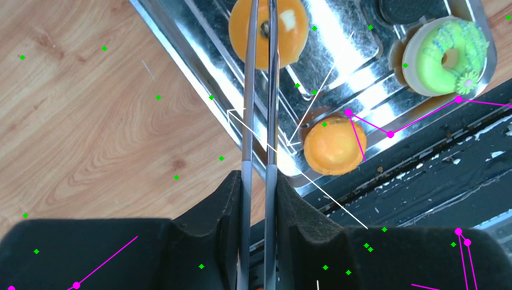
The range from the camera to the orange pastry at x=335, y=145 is twenty-six centimetres.
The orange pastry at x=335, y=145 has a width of six centimetres.
